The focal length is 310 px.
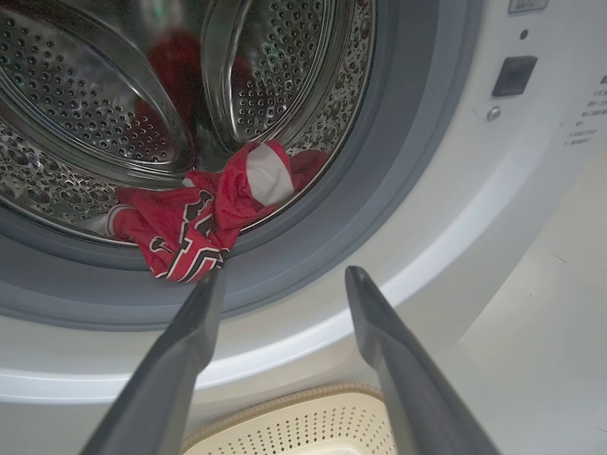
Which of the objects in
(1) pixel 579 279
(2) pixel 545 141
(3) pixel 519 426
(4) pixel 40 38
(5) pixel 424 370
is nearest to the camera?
(5) pixel 424 370

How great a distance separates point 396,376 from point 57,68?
1.606ft

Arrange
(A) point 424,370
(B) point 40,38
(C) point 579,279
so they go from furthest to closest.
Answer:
1. (C) point 579,279
2. (B) point 40,38
3. (A) point 424,370

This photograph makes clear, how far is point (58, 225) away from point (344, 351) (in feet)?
0.898

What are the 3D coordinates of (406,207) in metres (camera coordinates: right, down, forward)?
(0.069, -0.013, 0.217)

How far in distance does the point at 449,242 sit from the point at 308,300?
4.63 inches

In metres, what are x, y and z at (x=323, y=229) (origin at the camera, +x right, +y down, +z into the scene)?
(0.014, 0.002, 0.224)

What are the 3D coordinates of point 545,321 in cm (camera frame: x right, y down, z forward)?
(42.8, 16.8, 57.6)

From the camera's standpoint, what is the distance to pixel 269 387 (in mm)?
317

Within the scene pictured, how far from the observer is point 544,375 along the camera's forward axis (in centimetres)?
50.4

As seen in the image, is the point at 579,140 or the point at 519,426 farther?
the point at 519,426

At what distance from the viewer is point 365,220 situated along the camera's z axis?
210mm

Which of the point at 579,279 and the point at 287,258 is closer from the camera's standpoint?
the point at 287,258

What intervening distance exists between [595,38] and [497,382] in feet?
1.626

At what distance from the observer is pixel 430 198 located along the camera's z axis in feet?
0.719

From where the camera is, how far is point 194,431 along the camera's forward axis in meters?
0.306

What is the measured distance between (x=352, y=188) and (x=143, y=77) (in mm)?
361

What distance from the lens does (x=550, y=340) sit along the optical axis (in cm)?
54.9

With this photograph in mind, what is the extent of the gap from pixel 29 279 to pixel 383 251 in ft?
0.777

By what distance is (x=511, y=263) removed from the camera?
0.293 meters

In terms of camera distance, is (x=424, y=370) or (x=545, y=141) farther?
(x=545, y=141)

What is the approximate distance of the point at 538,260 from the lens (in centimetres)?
68.6

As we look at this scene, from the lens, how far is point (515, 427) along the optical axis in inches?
17.53
